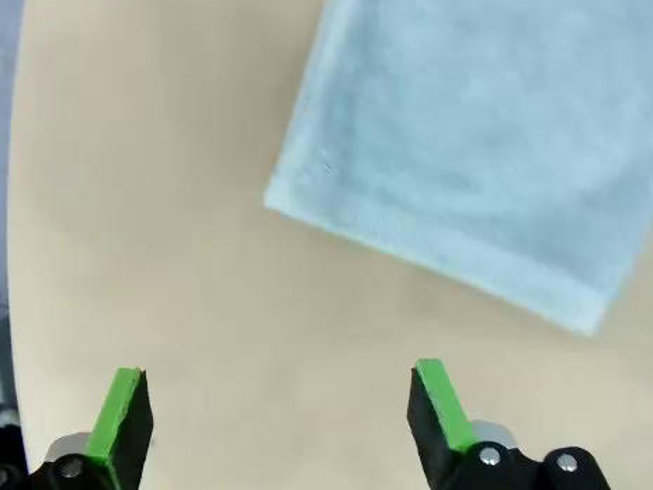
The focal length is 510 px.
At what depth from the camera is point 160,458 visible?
301 mm

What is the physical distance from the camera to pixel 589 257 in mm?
219

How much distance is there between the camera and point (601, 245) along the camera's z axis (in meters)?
0.22

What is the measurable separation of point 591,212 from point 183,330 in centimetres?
21.3

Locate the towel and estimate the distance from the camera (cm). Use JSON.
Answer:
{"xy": [504, 104], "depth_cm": 20.1}

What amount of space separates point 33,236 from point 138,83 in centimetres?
11.3

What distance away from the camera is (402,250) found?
23.0 cm

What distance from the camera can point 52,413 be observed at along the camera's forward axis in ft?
1.00

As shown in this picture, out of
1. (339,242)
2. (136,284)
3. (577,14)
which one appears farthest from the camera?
(136,284)

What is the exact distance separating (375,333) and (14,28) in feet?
4.42

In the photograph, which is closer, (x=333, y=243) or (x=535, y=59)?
(x=535, y=59)

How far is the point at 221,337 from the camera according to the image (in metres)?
0.26

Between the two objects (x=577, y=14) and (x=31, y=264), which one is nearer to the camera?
(x=577, y=14)

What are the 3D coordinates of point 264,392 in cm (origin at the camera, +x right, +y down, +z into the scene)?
(-3.3, 8.1, 26.9)

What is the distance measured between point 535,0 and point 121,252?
9.12 inches

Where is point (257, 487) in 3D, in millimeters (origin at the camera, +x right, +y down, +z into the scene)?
(-41, 155, 297)

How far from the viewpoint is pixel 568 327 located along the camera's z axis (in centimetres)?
23.2

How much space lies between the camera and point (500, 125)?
20.5cm
